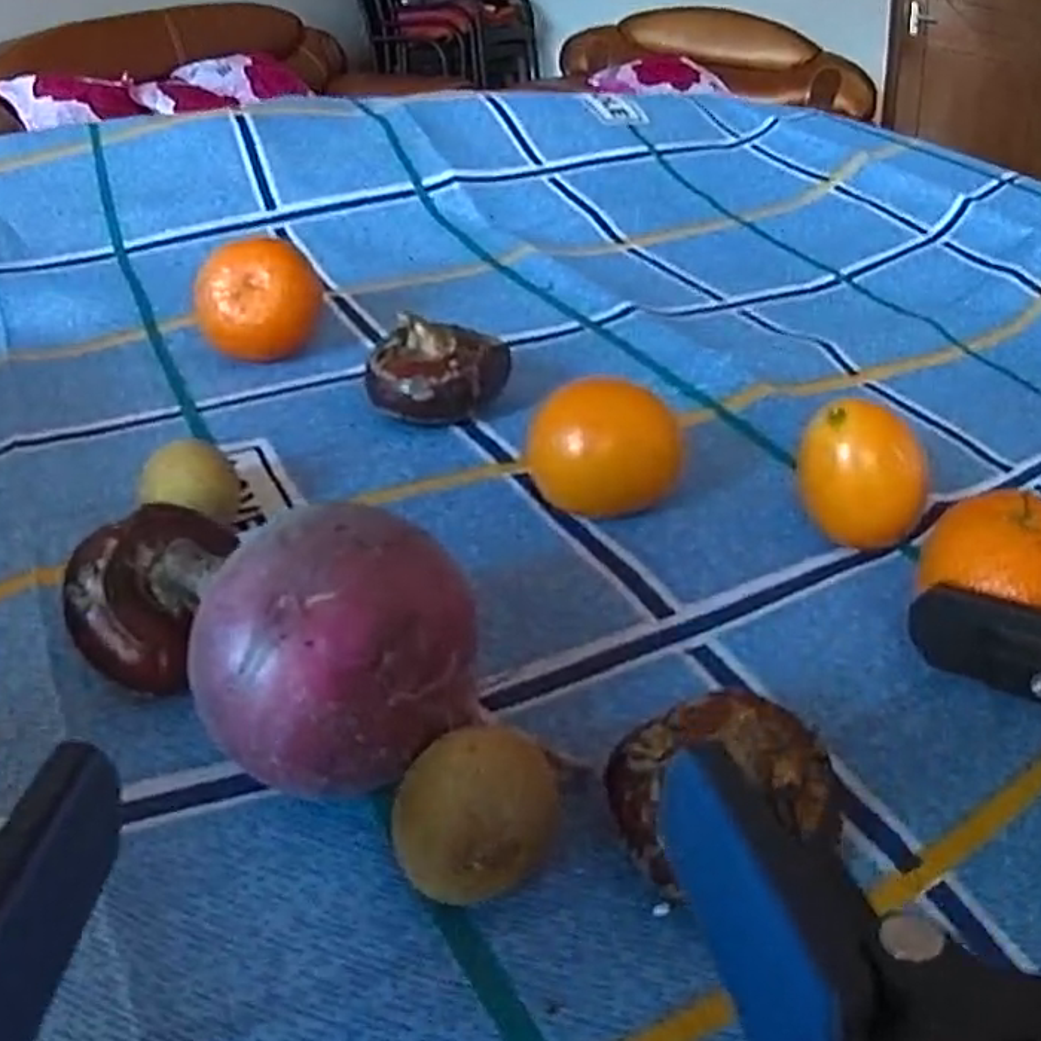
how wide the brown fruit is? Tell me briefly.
Around 0.026 meters, I'd say.
